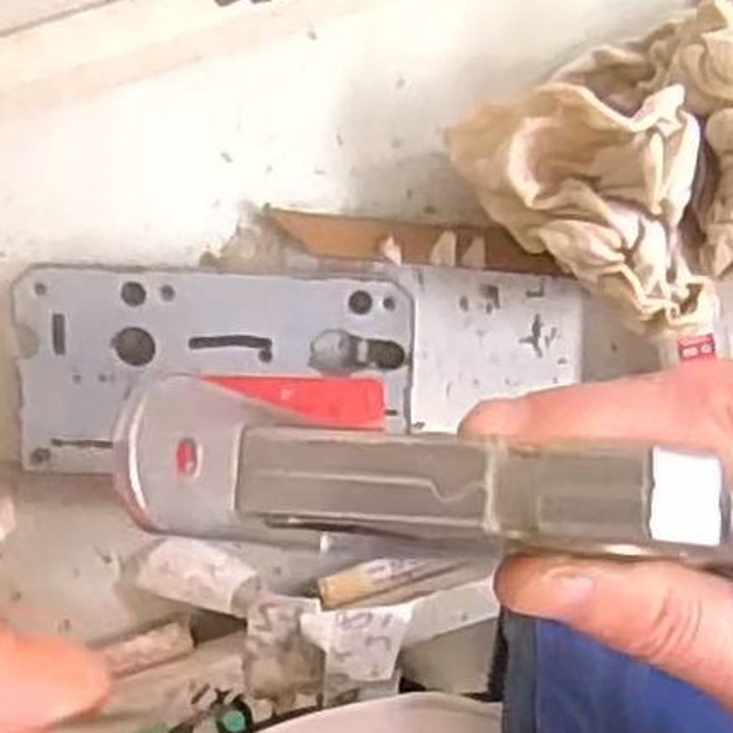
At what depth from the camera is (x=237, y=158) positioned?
0.457 metres

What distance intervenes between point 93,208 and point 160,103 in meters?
0.045

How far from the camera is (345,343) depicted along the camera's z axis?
46.6cm

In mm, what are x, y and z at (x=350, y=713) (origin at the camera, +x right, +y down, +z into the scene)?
(-5, 123, 420)

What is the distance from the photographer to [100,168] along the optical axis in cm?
45.7

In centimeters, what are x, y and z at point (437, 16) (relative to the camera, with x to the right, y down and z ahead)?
(2.7, -12.6, 44.7)

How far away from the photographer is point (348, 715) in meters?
0.420

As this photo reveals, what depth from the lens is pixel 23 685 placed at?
155mm

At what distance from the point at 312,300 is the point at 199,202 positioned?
2.25 inches

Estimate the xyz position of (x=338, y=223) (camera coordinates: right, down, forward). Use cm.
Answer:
(-0.9, -5.2, 45.2)

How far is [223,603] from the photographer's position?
46.2 cm

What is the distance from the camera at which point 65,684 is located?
159 millimetres

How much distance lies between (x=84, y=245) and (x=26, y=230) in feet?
0.070

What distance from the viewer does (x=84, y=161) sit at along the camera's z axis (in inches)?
17.97

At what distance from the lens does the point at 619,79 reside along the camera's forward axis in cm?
43.7

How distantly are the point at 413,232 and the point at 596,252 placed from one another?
0.079m
